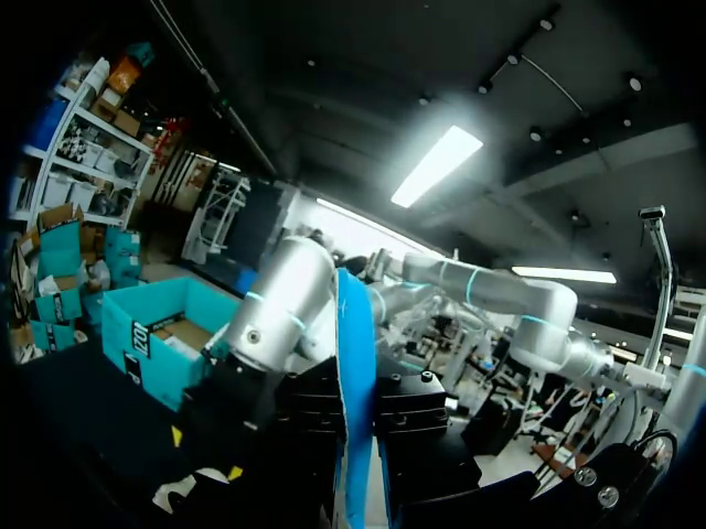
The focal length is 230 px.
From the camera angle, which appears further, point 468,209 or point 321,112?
point 468,209

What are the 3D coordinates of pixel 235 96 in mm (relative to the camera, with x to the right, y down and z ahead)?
(-1774, -2508, 2267)

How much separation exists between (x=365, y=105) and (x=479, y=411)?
3.358 metres

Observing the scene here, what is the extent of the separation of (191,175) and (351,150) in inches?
113.98

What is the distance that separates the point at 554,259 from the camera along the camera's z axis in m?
3.205

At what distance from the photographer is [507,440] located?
4.699 feet

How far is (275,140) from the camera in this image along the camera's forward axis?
3.275 meters

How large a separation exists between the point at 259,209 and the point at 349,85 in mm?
1659

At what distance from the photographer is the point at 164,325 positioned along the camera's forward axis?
0.542m

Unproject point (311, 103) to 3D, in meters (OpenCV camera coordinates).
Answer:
(-0.614, -2.162, 2.374)

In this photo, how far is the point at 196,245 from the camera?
3326mm

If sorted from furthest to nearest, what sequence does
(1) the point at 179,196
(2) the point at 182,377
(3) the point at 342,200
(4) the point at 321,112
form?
(3) the point at 342,200, (1) the point at 179,196, (4) the point at 321,112, (2) the point at 182,377

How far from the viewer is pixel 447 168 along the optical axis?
1829mm

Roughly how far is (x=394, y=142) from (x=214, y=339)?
3.039 m

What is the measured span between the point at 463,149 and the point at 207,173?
402.1 centimetres

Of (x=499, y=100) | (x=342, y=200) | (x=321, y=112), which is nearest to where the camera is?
(x=499, y=100)

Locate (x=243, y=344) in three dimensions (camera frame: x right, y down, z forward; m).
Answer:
(-0.141, 0.088, 0.249)

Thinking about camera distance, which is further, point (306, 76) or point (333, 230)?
point (333, 230)

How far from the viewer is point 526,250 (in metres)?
3.563

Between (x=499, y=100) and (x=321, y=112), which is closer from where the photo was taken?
(x=499, y=100)

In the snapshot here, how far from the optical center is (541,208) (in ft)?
7.649

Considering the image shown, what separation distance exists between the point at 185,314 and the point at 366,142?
3043mm

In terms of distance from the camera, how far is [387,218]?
4.516m
